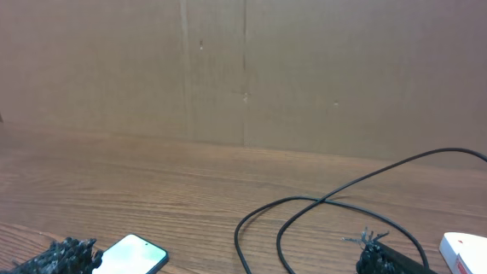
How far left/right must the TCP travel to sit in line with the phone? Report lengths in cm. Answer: 11.6 to the left
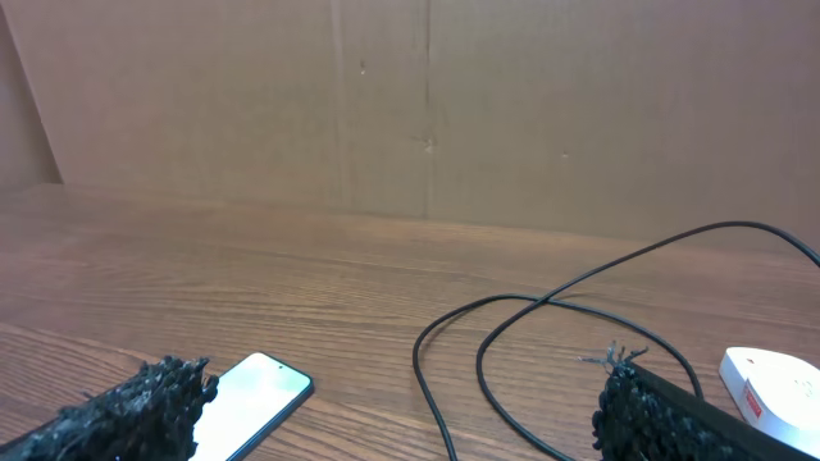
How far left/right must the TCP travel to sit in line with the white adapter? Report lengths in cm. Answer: 24.1 to the right
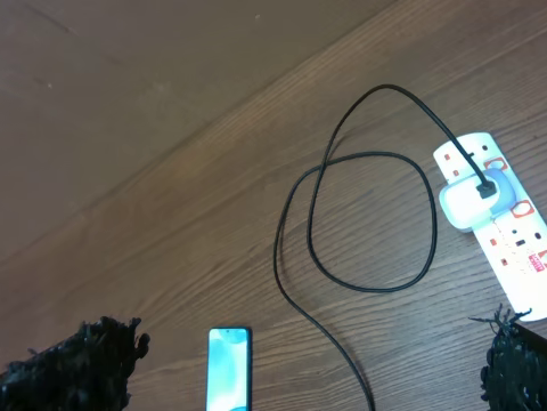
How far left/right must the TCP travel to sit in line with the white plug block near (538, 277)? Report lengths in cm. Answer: 21.5 to the right
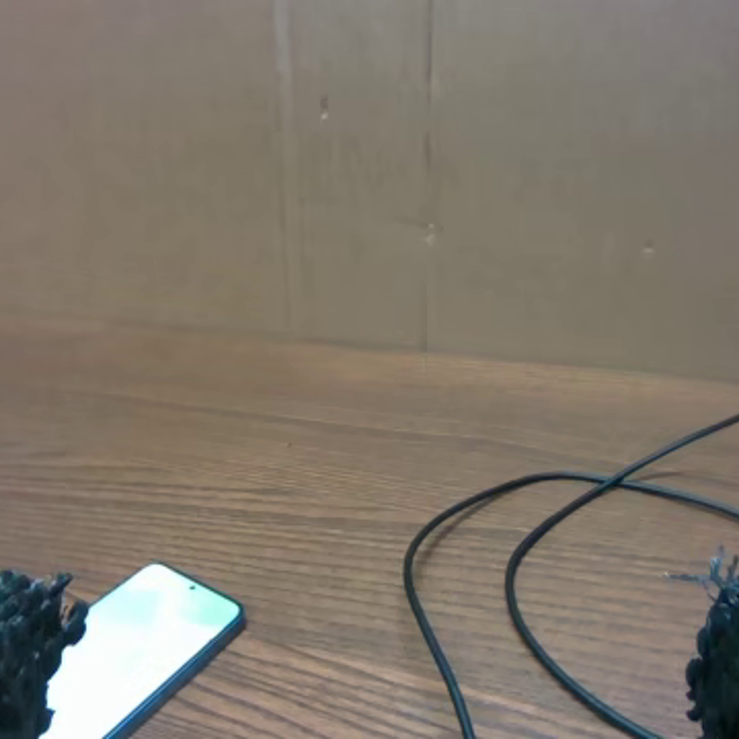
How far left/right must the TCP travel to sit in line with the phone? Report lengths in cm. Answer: 11.6 to the left
